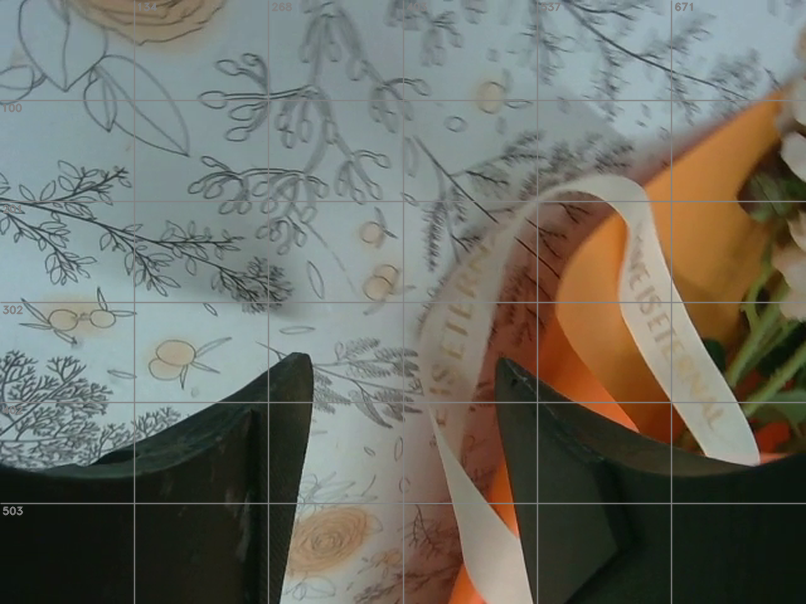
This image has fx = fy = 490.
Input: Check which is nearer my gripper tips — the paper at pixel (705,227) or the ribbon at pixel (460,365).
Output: the ribbon
